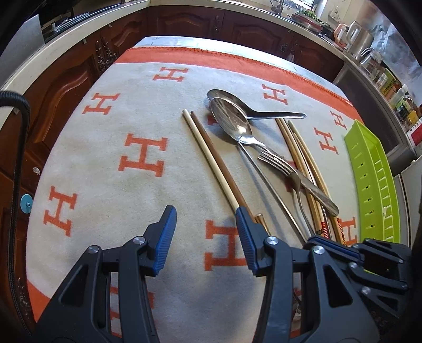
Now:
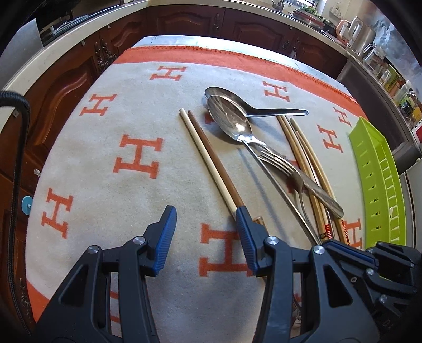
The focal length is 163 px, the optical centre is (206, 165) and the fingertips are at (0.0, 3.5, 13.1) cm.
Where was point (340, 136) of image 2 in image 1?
[335, 139]
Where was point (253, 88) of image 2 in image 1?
[253, 91]
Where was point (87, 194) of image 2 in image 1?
[92, 192]
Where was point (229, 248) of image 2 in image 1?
[232, 243]
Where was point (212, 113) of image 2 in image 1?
[215, 115]
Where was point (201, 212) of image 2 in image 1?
[206, 209]
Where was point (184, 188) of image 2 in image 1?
[189, 186]
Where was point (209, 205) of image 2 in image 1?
[213, 202]
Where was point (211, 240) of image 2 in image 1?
[215, 235]
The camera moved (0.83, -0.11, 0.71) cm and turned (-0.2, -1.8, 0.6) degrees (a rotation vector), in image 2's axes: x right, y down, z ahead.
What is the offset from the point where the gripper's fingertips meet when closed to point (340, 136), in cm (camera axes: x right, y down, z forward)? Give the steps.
Match in image 1: (335, 139)
Lens distortion: too large to triangulate
Depth ≈ 20.7 cm
Right of the camera ≈ 23.2 cm
Down from the camera ≈ -5.0 cm
From the fingertips = (right, down, depth) - fingertips = (23.2, -5.0, 20.7) - (0.0, 3.5, 13.1) = (23.2, -8.5, 7.6) cm
Would the fingertips close on that exact spot? no
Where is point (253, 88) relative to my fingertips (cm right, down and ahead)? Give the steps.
Match in image 1: (253, 91)
Lens distortion: too large to triangulate
Depth ≈ 22.3 cm
Right of the camera ≈ 7.3 cm
Down from the camera ≈ -11.9 cm
From the fingertips = (right, down, depth) - fingertips = (7.3, -11.9, 22.3) - (0.0, 3.5, 13.1) = (7.3, -15.4, 9.2) cm
Would the fingertips close on that exact spot? no
